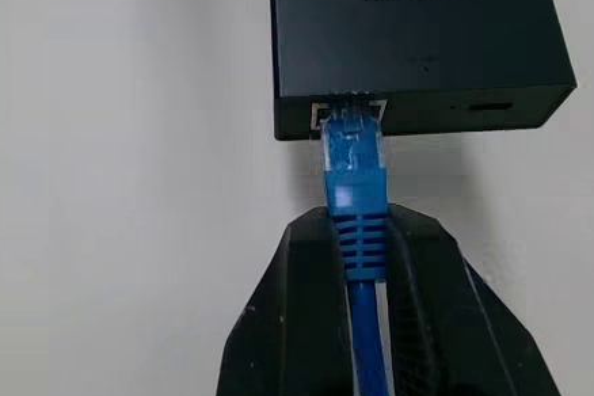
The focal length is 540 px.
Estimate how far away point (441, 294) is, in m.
0.069
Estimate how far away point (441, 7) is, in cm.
9.8
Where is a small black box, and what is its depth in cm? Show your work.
Position in the image: (415, 11)
Endpoints: (273, 27), (556, 15)
Span in pixels = √((556 − 273)² + (27 − 15)²) = 283 px
True span ≈ 5.3 cm
Distance from the camera = focal length × true span / span in pixels = 540 × 5.3 / 283 = 10.1 cm
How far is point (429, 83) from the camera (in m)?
0.094
